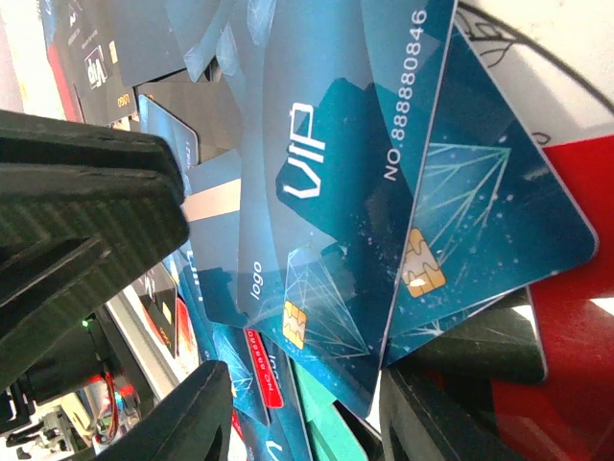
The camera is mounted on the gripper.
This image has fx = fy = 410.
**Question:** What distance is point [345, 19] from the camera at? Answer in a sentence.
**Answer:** Point [345, 19] is at a depth of 2.9 inches.

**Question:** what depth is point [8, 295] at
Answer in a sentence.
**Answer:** From the viewpoint of this photo, point [8, 295] is 3.2 inches away.

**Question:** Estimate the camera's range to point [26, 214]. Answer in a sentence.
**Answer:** The distance between the lens and point [26, 214] is 2.5 inches.

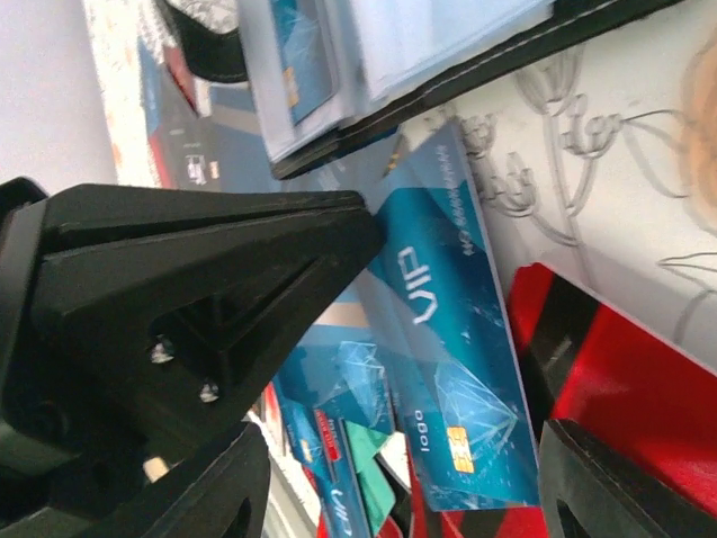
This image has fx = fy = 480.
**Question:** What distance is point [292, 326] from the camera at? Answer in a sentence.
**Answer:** Point [292, 326] is at a depth of 5.4 inches.

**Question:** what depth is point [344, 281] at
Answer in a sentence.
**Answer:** From the viewpoint of this photo, point [344, 281] is 5.4 inches away.

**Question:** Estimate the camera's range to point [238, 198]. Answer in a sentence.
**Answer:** The distance between the lens and point [238, 198] is 5.3 inches.

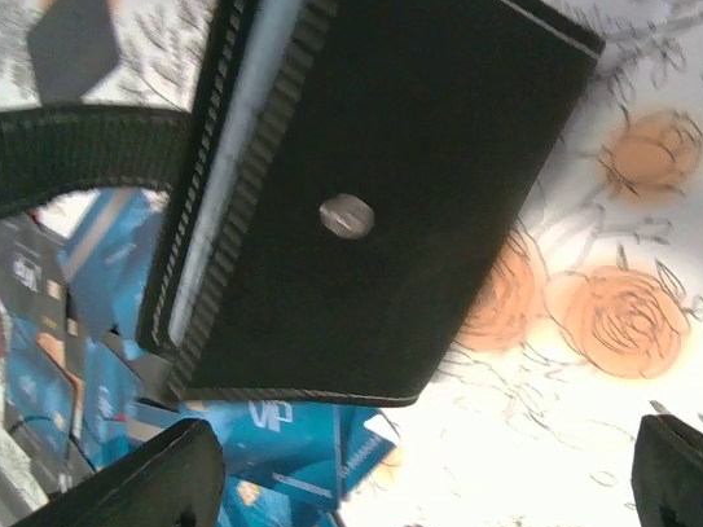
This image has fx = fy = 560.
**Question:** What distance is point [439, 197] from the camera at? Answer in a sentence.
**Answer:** Point [439, 197] is at a depth of 4.6 inches.

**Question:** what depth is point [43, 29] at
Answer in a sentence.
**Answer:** From the viewpoint of this photo, point [43, 29] is 11.8 inches away.

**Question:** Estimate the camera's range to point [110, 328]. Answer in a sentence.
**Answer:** The distance between the lens and point [110, 328] is 11.2 inches.

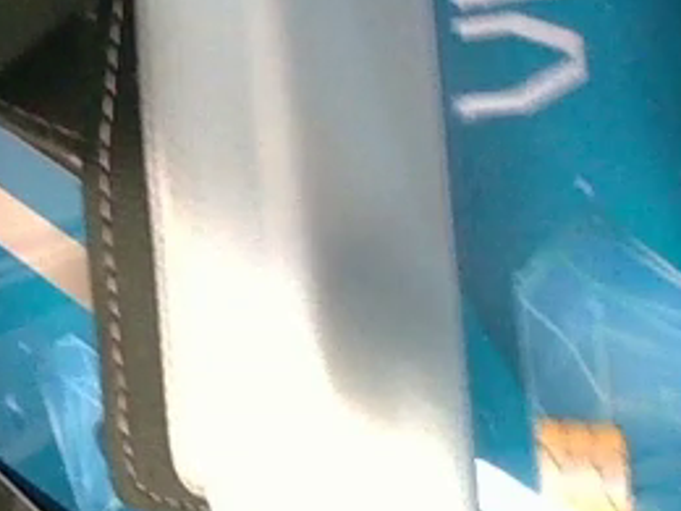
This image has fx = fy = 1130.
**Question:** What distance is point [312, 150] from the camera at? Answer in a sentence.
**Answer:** Point [312, 150] is at a depth of 4.3 inches.

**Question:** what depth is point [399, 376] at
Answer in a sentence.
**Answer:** From the viewpoint of this photo, point [399, 376] is 4.3 inches away.

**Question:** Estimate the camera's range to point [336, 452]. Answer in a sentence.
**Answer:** The distance between the lens and point [336, 452] is 4.6 inches.

